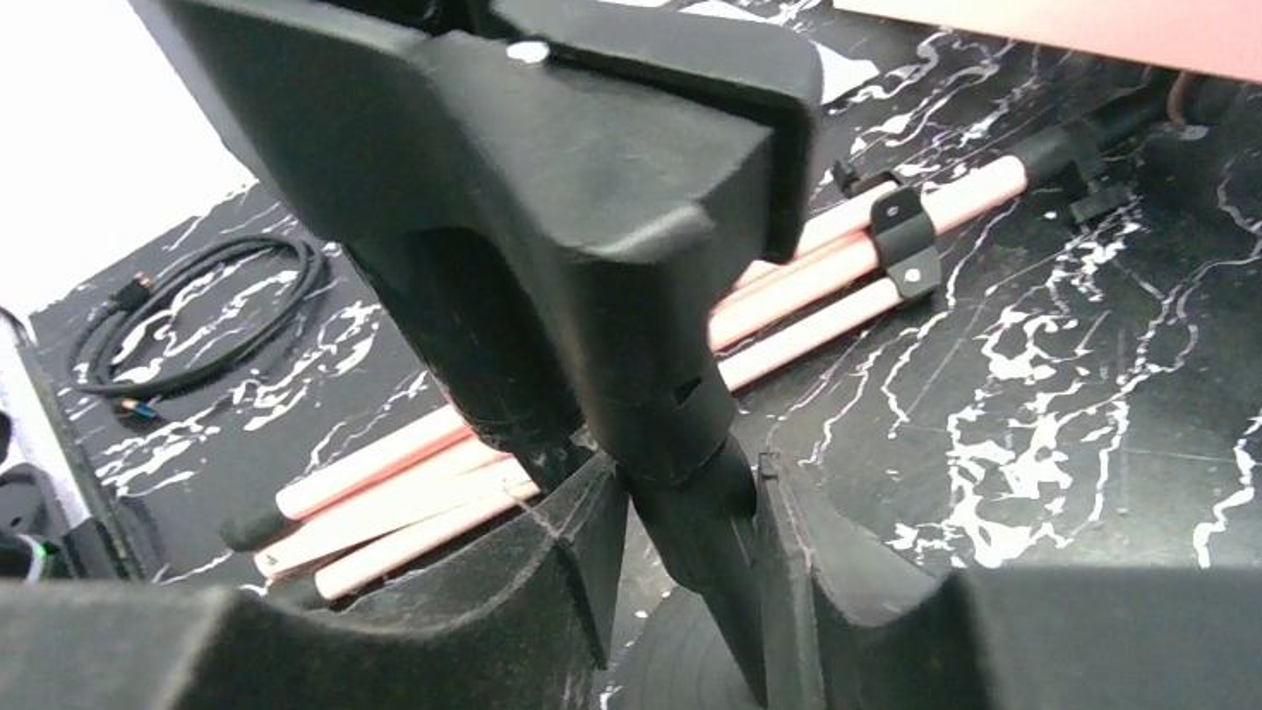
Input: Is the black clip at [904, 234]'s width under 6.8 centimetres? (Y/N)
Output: Y
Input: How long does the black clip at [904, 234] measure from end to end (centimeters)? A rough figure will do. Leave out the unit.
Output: 5
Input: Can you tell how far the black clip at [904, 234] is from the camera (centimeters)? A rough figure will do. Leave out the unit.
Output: 33
